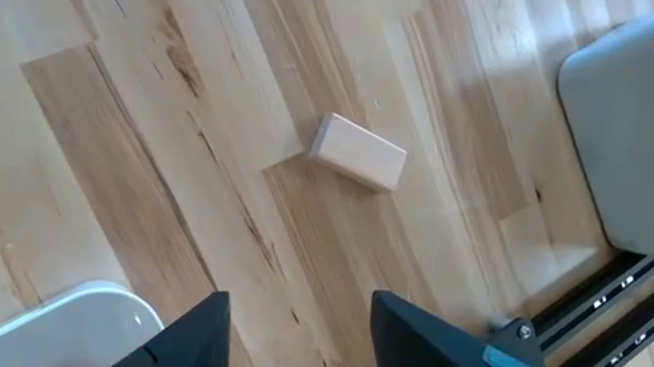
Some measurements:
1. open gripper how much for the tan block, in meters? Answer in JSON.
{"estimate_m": 0.032}
